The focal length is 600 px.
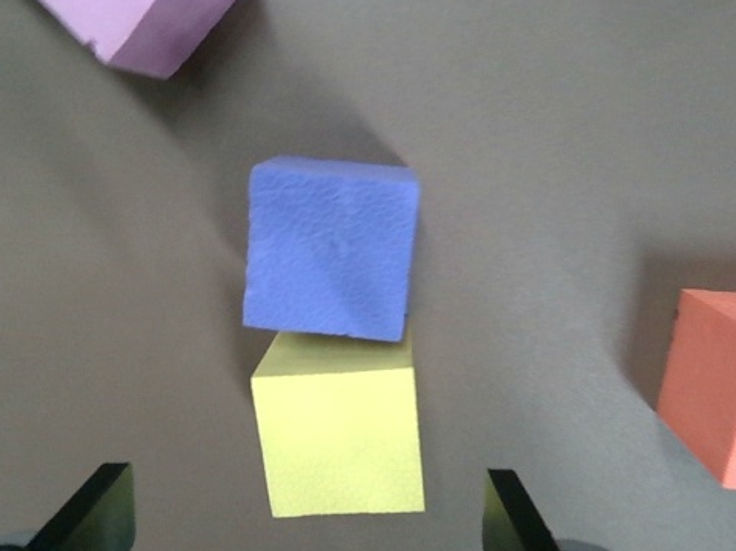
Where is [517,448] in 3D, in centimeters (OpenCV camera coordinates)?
(7.2, 8.4, 29.1)

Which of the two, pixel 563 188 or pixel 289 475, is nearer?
pixel 289 475

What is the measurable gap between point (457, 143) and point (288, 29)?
0.086 meters

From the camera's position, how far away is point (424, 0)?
0.243 m

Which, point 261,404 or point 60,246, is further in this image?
point 60,246

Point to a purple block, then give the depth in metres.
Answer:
(329,246), 0.209 metres

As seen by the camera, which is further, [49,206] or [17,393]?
[17,393]

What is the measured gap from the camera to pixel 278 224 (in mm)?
207

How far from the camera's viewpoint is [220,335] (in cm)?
28.1

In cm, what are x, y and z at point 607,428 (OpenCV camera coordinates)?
(11.4, 7.3, 28.7)

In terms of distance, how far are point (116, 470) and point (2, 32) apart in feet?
0.693

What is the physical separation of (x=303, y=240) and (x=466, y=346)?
0.108m

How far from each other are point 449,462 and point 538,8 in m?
0.209

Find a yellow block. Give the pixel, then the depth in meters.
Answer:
[340, 442], 0.223 meters

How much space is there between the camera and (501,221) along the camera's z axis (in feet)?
0.867

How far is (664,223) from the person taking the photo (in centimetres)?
26.3

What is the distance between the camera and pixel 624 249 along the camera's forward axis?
0.266 meters

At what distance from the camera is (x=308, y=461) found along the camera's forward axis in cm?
22.6

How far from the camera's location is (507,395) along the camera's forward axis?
284mm
